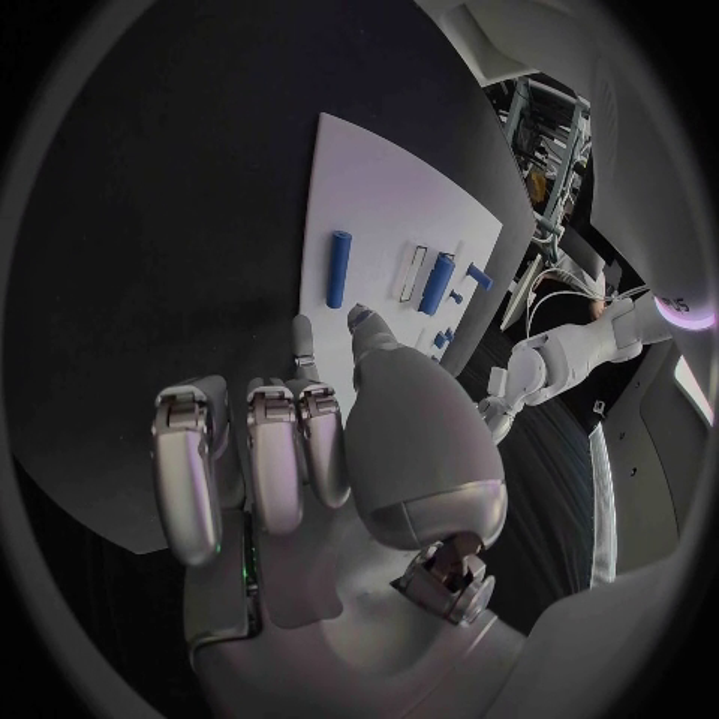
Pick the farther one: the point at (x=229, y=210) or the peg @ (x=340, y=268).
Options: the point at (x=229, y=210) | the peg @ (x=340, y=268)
the peg @ (x=340, y=268)
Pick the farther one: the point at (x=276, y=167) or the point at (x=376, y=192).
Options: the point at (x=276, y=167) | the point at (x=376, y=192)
the point at (x=376, y=192)
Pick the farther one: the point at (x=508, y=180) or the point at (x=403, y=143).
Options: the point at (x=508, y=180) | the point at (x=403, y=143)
the point at (x=508, y=180)
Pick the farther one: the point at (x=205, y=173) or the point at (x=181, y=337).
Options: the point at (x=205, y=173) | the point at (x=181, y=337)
the point at (x=181, y=337)
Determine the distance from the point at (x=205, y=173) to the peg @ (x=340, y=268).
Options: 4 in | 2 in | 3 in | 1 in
4 in
